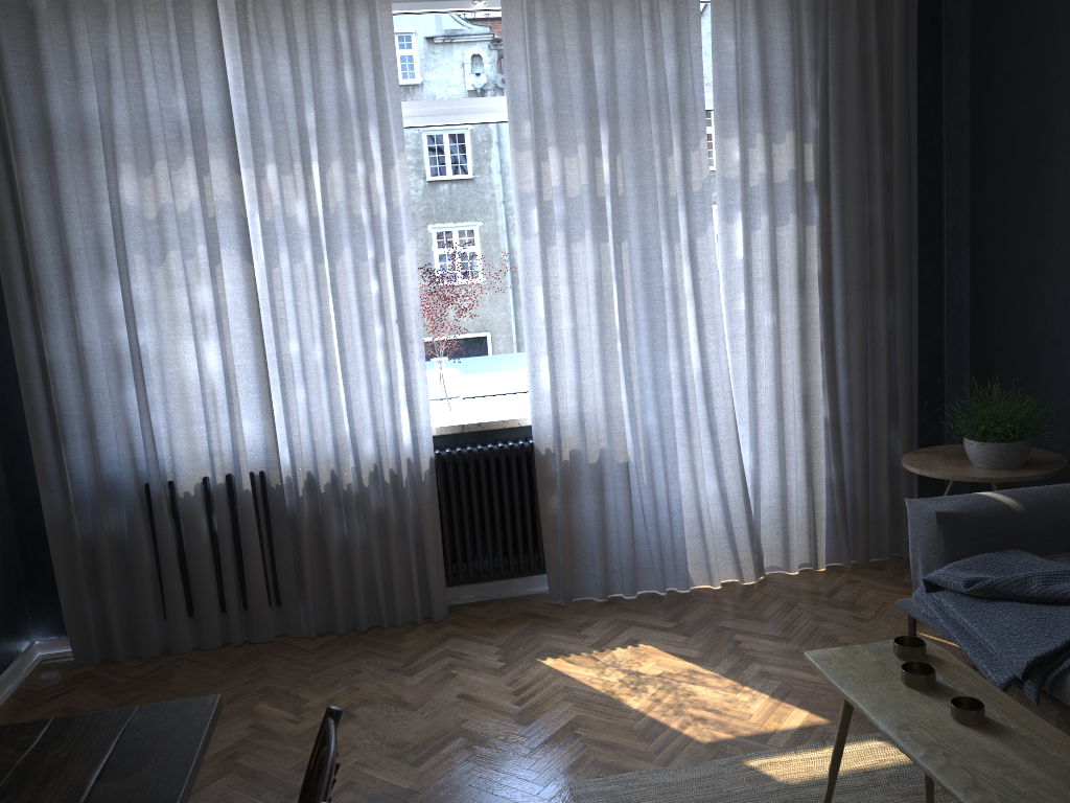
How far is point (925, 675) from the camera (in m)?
2.010
